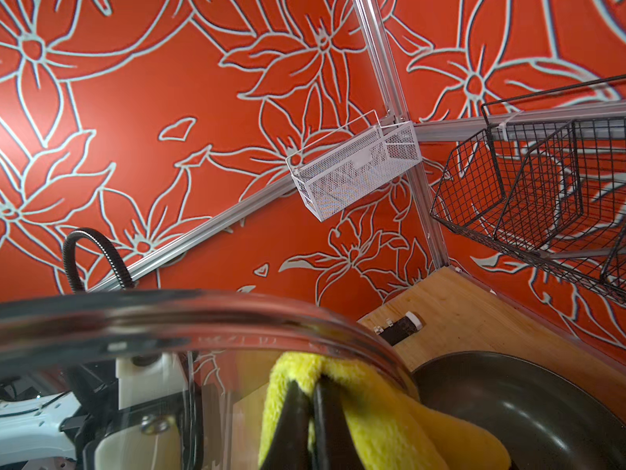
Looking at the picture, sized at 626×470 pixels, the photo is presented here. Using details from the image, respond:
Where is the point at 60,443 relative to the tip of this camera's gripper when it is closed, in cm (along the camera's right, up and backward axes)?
(-31.4, -19.2, -23.4)

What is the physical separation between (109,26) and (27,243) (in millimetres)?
449

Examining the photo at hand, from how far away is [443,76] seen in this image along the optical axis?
1.638ft

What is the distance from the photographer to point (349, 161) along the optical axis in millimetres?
512

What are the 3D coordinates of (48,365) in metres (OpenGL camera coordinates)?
(-0.071, -0.033, -0.071)

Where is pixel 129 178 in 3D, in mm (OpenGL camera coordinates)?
(-400, 116, -569)

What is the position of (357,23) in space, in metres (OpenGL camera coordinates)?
(0.101, 0.456, -0.596)

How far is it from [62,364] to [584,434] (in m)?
0.54

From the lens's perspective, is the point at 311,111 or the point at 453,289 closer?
the point at 311,111

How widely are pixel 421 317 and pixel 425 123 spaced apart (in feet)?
1.45

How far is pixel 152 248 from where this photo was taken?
2.037 feet

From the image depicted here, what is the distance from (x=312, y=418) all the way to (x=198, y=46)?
659 millimetres

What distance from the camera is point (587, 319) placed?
46.9 centimetres

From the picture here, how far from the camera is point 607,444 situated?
32.4 centimetres

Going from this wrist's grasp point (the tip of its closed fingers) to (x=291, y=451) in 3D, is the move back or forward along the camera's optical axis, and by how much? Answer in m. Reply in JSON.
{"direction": "back", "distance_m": 0.034}

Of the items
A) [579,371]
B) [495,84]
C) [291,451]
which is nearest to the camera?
[291,451]

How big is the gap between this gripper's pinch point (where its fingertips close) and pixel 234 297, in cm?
4.0

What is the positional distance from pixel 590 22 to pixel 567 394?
43.3 centimetres

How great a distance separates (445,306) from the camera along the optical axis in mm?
680

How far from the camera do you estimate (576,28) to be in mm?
297

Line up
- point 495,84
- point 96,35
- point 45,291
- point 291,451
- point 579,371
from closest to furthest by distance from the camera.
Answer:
1. point 291,451
2. point 495,84
3. point 579,371
4. point 96,35
5. point 45,291

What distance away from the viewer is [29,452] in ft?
1.09

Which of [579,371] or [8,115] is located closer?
[579,371]

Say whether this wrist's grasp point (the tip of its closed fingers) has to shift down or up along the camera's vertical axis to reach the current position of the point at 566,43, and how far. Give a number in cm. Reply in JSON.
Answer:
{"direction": "up", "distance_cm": 26.3}

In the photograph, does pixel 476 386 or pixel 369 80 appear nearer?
pixel 476 386

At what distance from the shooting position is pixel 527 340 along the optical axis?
0.52 metres

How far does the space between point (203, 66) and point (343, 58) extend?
0.32 metres
